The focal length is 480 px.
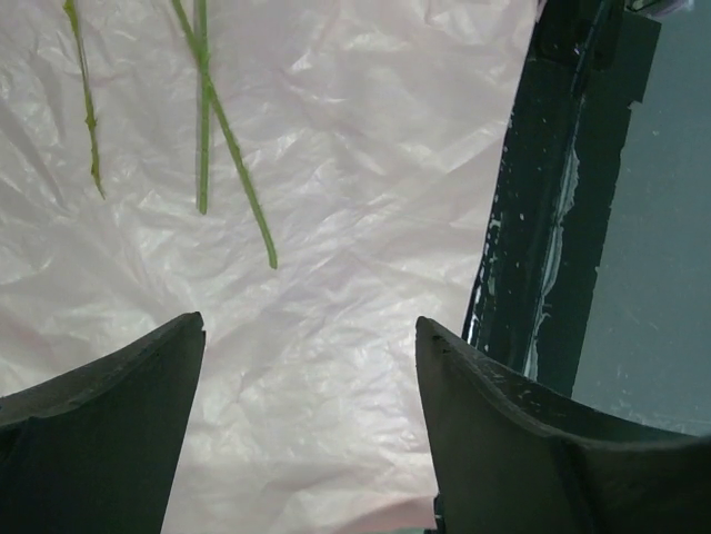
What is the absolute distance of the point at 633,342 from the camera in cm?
47.1

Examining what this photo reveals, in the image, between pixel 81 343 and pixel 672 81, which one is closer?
pixel 81 343

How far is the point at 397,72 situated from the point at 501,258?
176 millimetres

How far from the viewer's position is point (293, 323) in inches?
14.74

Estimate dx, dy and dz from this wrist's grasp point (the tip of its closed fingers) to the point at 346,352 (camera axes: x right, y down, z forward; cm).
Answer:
(0.7, 5.0, 23.6)

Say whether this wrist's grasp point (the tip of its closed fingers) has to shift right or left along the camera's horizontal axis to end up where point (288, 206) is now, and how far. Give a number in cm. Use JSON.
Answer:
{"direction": "left", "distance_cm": 3.6}

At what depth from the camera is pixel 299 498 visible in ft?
1.23

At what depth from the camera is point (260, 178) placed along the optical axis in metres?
0.35

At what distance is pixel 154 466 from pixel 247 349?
26.5 centimetres

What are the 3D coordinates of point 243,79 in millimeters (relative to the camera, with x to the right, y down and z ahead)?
(-80, -133, 338)

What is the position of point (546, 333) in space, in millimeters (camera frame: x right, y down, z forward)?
(171, 60, 441)

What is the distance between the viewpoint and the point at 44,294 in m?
0.32

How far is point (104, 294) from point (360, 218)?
197mm

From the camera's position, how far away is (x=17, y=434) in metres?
0.06

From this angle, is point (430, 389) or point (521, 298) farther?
point (521, 298)

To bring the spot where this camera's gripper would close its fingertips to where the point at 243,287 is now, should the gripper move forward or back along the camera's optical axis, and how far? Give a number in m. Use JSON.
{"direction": "forward", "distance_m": 0.213}

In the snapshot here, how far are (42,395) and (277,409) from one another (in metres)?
0.31

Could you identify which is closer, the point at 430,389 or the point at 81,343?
the point at 430,389

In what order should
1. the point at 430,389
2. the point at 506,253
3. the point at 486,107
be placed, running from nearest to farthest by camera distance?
the point at 430,389 < the point at 486,107 < the point at 506,253

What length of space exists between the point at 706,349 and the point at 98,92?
1.940 feet

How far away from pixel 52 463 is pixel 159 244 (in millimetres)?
294

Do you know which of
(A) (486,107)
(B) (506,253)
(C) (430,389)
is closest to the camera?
(C) (430,389)

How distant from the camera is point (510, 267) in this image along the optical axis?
16.62 inches

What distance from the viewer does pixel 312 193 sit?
1.196 ft

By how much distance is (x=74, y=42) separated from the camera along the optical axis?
0.991ft

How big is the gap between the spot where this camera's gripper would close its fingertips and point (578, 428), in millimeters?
92

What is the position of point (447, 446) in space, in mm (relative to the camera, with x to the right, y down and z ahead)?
(21, 42, 112)
